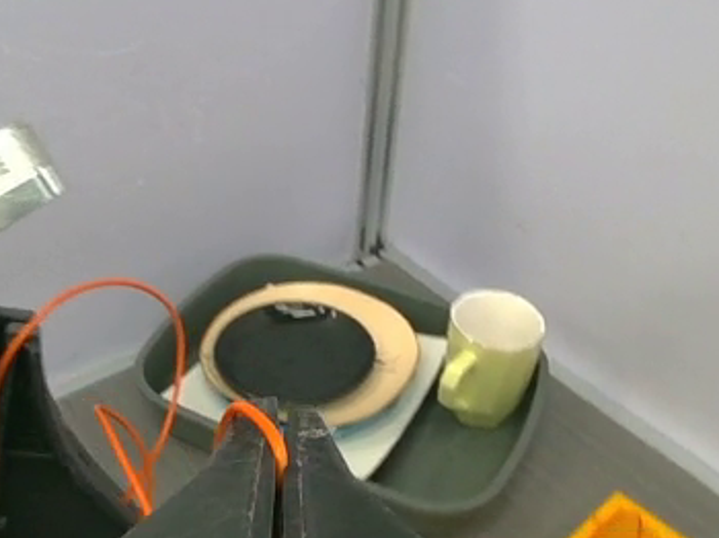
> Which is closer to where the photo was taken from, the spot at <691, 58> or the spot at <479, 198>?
The spot at <691, 58>.
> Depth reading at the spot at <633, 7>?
27.1 inches.
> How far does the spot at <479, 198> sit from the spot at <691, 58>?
11.0 inches.
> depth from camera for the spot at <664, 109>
27.4 inches.
